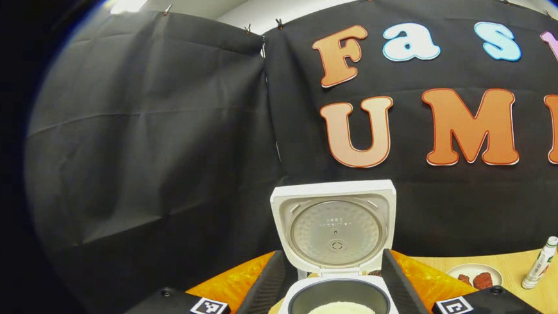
How far apart are the point at [372, 61] and the point at [362, 58] in real space, point to point (mm)? Leave out the unit.

52

Is distance camera to the point at [405, 311] smaller than 40 mm? Yes or no?

No.

I'd like the distance from the camera to the point at [372, 61]. Answer in mm. Leave out the unit.

707

From the camera, how far is the point at [319, 250] (mm)? Leave out the unit.

388

Which one is more in the foreground, the point at [270, 140] or the point at [422, 114]?

point at [422, 114]

Any idea how far the point at [319, 250] is from the point at [405, 311] (mm)? Leave out the unit.

354

